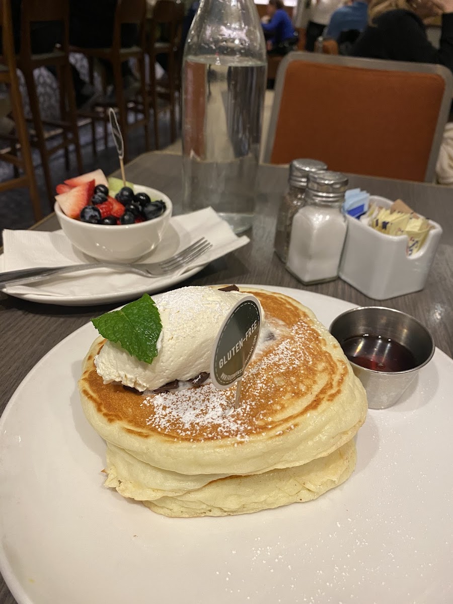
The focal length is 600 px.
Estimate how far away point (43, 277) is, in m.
0.46
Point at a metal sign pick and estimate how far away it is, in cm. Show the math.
Pixel: (235, 345)
Edge pixels: (223, 388), (250, 295)
Apparent size = √((250 - 223)² + (388 - 295)²) = 97 px
Real size ≈ 5.2 cm
Depth = focal length · real size / apparent size = 600 · 5.2 / 97 = 32.2 cm
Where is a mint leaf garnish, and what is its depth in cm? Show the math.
Pixel: (133, 328)
Edge pixels: (91, 319), (158, 337)
Apparent size = √((158 - 91)² + (337 - 319)²) = 69 px
Real size ≈ 3.9 cm
Depth = focal length · real size / apparent size = 600 · 3.9 / 69 = 33.9 cm
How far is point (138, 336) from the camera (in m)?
0.34
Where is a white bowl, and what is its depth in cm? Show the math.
Pixel: (118, 234)
Edge pixels: (69, 240), (166, 226)
Apparent size = √((166 - 69)² + (240 - 226)²) = 98 px
Real size ≈ 7.9 cm
Depth = focal length · real size / apparent size = 600 · 7.9 / 98 = 48.4 cm
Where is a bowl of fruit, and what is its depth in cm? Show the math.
Pixel: (111, 217)
Edge pixels: (55, 202), (165, 229)
Apparent size = √((165 - 55)² + (229 - 202)²) = 113 px
Real size ≈ 9.3 cm
Depth = focal length · real size / apparent size = 600 · 9.3 / 113 = 49.4 cm
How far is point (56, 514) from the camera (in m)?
0.31
